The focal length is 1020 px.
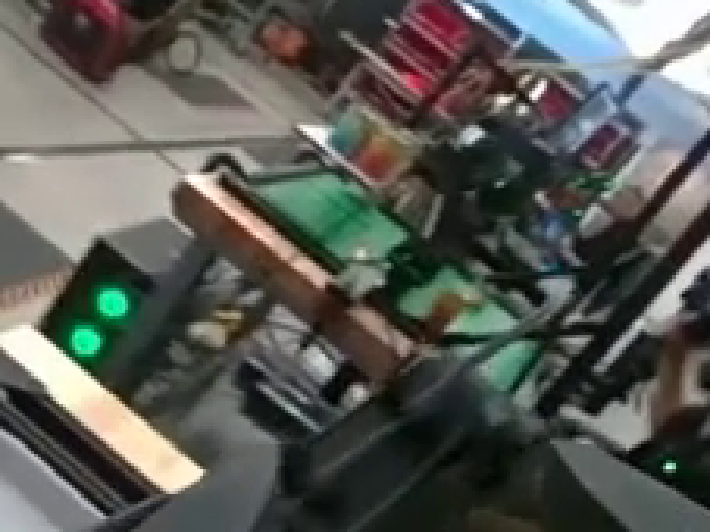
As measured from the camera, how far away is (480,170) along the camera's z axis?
2175 mm

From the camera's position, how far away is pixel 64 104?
15.591 feet

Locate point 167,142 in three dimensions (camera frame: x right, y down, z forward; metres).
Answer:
(-0.988, -0.642, 5.329)

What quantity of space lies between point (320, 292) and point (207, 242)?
23.0cm

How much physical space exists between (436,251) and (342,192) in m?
0.395

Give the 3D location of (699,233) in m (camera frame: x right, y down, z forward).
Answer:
(0.608, -0.056, 1.815)

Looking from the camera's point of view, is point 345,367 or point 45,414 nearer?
point 45,414

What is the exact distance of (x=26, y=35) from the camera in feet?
17.216

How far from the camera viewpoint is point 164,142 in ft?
17.360

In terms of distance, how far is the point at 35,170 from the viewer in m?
3.848

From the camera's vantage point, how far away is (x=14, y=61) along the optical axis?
188.93 inches

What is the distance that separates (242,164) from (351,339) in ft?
1.727

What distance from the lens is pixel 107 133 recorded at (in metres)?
4.844

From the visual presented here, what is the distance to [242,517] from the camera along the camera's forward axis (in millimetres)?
83

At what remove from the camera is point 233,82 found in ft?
19.403

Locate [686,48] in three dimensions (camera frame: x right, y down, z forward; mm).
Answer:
(1647, -1078, 5135)

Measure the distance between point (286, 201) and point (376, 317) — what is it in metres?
0.375

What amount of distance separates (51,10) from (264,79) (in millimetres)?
1221

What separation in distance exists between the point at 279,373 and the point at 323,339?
46.64 inches
